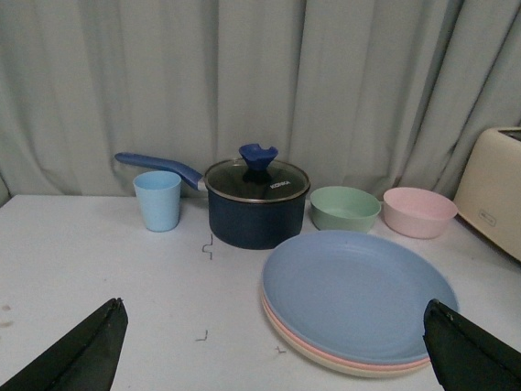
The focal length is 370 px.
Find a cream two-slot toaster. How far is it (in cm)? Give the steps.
Pixel: (492, 194)
Opposite edges: (490, 128), (490, 241)
Span in pixels = 241 - 128 = 113 px
Real span ≈ 18.9 cm
Distance from the camera = focal length × real span / span in pixels = 370 × 18.9 / 113 = 61.9 cm
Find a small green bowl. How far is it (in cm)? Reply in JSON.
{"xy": [345, 208], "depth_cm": 66.8}
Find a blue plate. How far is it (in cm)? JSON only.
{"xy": [351, 292], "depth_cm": 47.1}
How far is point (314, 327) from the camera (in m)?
0.422
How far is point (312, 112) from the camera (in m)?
0.600
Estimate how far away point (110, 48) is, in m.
0.557
